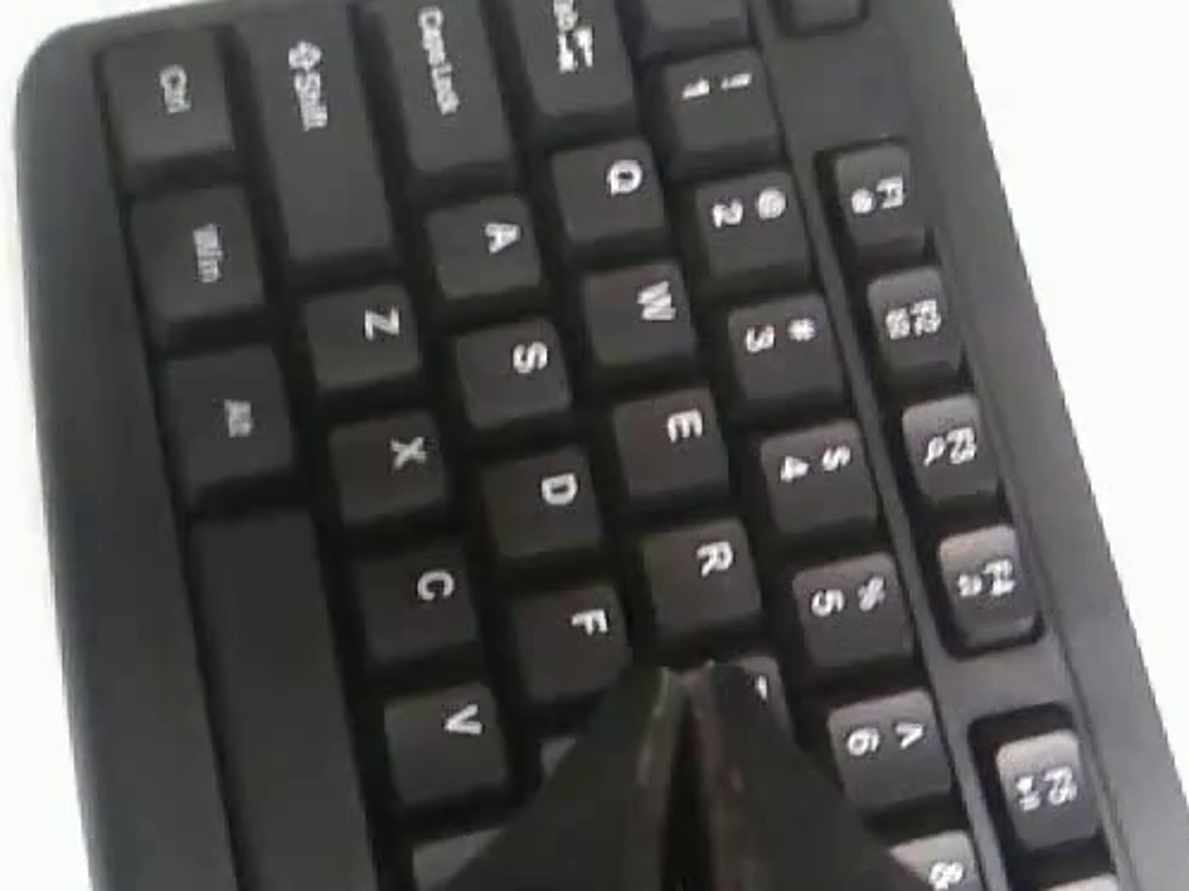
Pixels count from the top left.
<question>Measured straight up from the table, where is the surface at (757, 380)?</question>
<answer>The surface at (757, 380) is 1.7 centimeters above the table.</answer>
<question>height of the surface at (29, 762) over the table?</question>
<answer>Relative to the table, the height of the surface at (29, 762) is 0.0 centimeters.</answer>
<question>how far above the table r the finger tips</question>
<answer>To bring its tips level with the table, the hand must descend 4.8 centimeters.</answer>
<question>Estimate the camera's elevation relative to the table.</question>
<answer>The camera is 17.2 centimeters above the table.</answer>
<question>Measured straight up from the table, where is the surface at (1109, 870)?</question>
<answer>Relative to the table, the height of the surface at (1109, 870) is 1.6 centimeters.</answer>
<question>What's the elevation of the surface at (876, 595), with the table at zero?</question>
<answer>Measured up from the table, the surface at (876, 595) is at 1.7 centimeters.</answer>
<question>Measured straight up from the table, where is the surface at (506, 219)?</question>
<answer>Measured up from the table, the surface at (506, 219) is at 1.6 centimeters.</answer>
